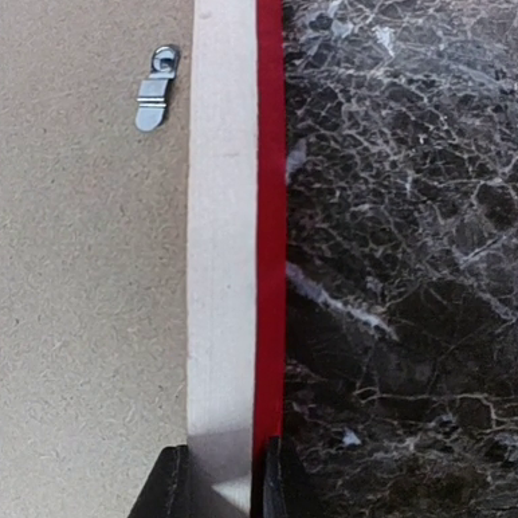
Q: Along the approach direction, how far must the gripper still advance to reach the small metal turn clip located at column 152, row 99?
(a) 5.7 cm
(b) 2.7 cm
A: a
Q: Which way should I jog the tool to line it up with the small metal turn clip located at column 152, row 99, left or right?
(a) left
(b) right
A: a
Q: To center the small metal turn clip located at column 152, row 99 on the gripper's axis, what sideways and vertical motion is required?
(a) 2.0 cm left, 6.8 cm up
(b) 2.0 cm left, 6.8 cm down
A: a
